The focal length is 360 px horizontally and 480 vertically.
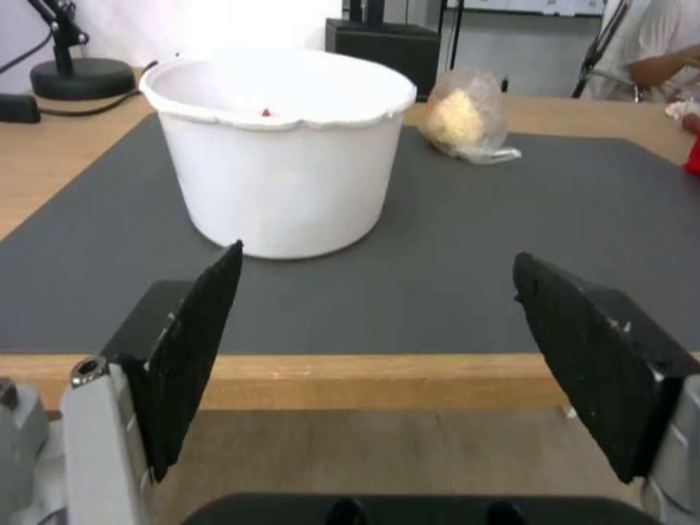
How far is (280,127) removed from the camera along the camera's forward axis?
0.219 metres

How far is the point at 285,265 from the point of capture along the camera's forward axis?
0.280 m

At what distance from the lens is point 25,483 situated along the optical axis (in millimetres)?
70

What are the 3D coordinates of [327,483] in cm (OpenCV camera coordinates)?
(-5.8, 45.2, 97.6)

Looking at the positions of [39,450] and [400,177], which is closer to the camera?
[39,450]

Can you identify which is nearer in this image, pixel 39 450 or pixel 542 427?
pixel 39 450

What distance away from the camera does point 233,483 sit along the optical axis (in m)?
0.964

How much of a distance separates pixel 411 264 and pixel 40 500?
25.3 centimetres

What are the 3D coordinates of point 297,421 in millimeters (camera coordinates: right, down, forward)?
(-161, 366, 1106)

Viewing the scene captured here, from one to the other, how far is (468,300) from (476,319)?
1.8 centimetres

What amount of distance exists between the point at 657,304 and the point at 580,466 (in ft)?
3.242

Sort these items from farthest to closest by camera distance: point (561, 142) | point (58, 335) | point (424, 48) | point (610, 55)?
point (610, 55) > point (424, 48) > point (561, 142) > point (58, 335)

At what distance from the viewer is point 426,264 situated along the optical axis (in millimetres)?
296

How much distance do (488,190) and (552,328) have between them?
12.91 inches

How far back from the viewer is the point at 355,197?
274mm

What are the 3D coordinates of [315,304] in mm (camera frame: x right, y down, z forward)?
(-24, 21, 252)

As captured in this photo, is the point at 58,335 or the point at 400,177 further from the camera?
the point at 400,177

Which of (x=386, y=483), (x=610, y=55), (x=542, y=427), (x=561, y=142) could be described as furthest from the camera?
(x=610, y=55)

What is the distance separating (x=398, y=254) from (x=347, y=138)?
9.5cm

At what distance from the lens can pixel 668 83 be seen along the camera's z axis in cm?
166.6

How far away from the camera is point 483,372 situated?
0.730ft

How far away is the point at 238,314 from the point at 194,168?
0.282ft

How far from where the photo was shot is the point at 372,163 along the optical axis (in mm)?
269
